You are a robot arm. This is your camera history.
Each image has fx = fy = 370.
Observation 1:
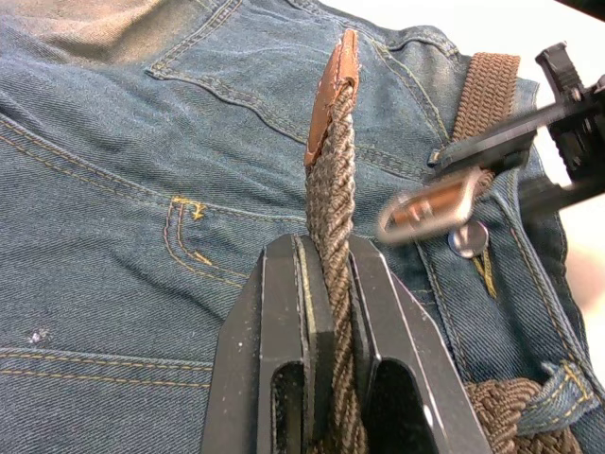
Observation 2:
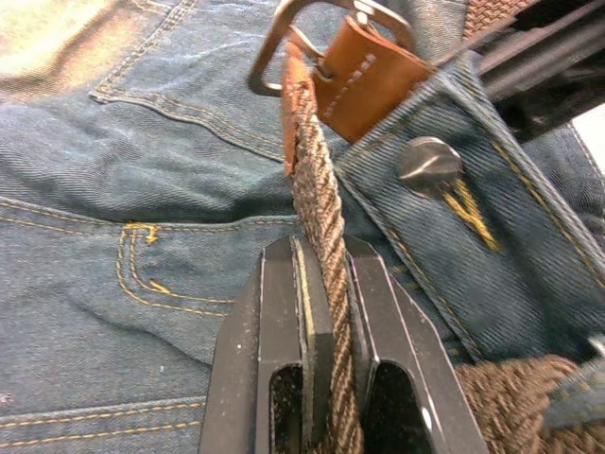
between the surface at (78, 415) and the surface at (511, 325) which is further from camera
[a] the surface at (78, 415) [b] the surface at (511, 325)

[a] the surface at (78, 415)

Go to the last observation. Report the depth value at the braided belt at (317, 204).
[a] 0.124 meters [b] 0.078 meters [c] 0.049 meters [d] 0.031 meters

[b] 0.078 meters

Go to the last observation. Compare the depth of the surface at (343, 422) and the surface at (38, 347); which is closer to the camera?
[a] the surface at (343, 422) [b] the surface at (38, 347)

[a] the surface at (343, 422)

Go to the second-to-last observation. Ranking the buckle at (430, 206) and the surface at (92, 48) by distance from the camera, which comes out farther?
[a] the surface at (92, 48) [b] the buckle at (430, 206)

[a] the surface at (92, 48)

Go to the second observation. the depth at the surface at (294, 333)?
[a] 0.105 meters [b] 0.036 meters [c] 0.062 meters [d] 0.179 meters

[c] 0.062 meters

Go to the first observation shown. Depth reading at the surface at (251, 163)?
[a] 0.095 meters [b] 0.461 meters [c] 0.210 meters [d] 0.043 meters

[c] 0.210 meters

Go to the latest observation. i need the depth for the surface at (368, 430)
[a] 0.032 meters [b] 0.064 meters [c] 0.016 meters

[b] 0.064 meters

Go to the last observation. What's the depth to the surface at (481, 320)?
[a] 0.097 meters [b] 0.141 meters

[a] 0.097 meters

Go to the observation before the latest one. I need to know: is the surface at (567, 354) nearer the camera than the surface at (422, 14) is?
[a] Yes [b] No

[a] Yes

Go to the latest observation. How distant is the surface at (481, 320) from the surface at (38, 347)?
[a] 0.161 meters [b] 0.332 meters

[a] 0.161 meters

